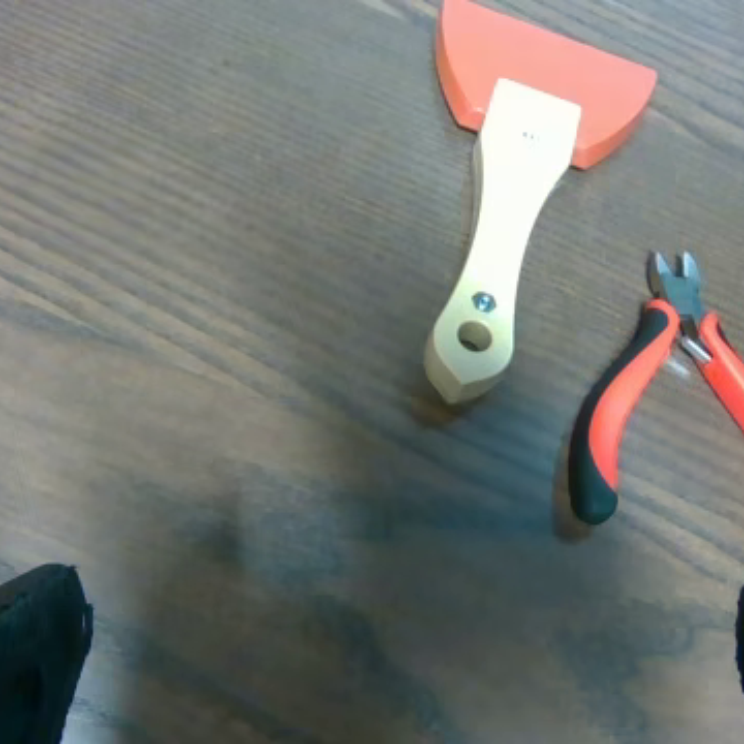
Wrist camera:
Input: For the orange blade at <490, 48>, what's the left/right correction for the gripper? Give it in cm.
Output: About 2.9 centimeters to the right, I think.
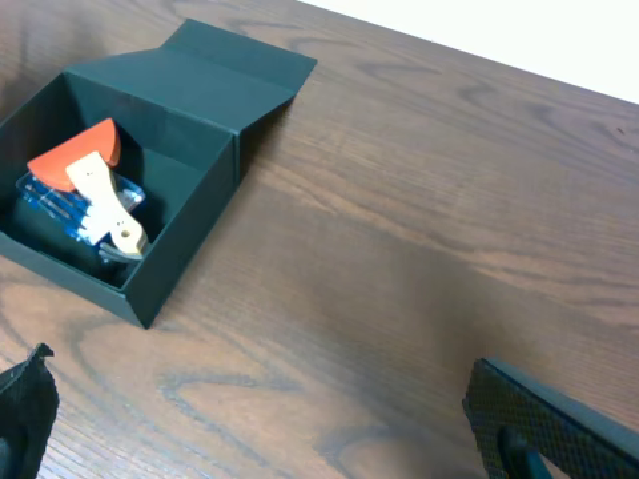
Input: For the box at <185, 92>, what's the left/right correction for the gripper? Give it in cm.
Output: About 7.8 centimeters to the left, I think.
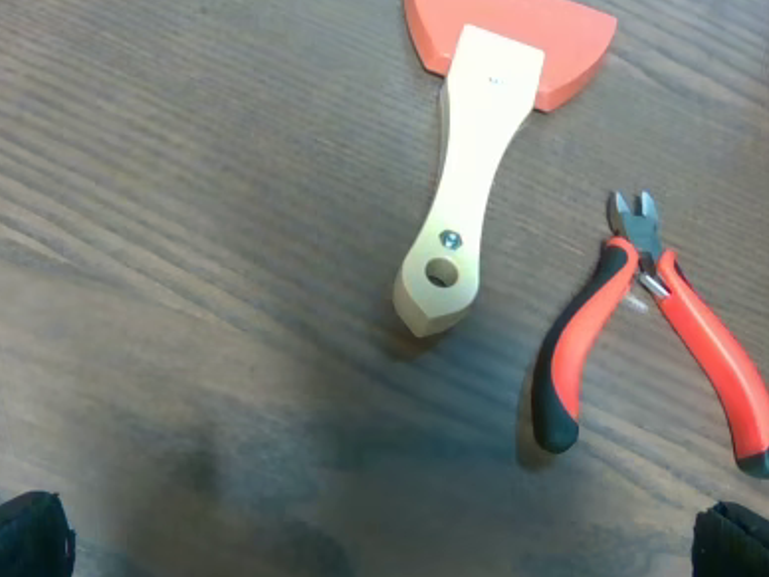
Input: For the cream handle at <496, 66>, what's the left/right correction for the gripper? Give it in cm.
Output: About 4.2 centimeters to the right, I think.
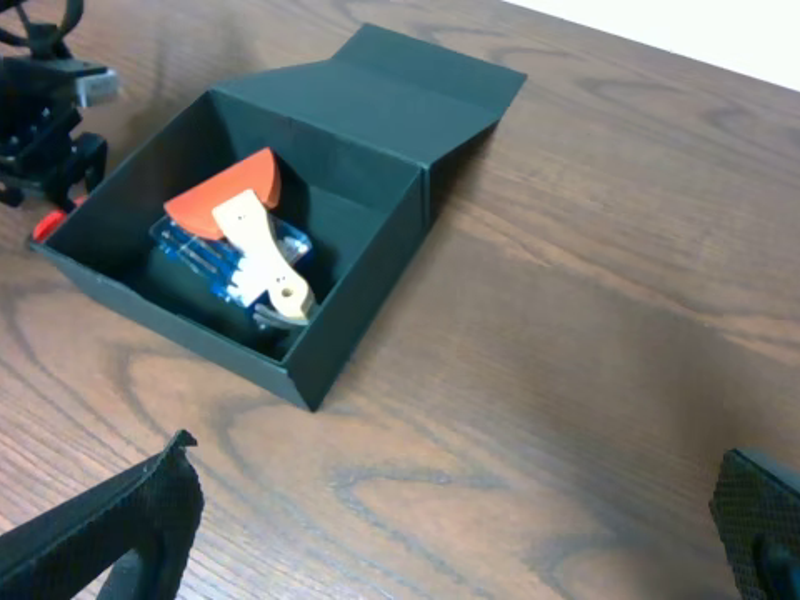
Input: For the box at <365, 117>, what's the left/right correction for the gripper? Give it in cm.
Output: About 7.5 centimeters to the left, I think.
